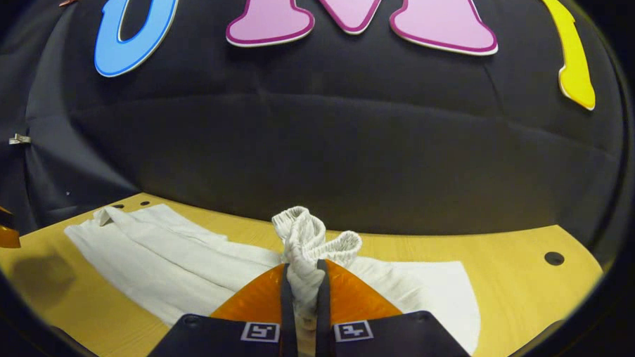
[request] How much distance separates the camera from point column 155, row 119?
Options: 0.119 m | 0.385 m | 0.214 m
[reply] 0.385 m
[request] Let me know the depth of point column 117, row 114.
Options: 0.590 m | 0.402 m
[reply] 0.402 m
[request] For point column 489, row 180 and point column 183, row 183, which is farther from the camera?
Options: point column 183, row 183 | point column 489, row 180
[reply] point column 183, row 183
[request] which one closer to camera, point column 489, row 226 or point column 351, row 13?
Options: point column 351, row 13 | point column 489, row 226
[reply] point column 351, row 13
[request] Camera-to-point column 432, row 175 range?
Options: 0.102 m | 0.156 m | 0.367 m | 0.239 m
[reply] 0.367 m
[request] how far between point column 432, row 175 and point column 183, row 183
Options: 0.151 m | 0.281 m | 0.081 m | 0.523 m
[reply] 0.523 m
